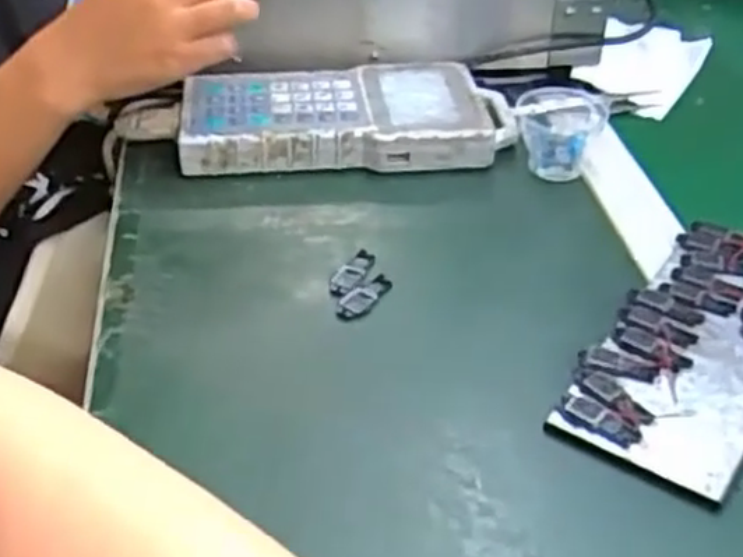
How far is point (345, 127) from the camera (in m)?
0.66
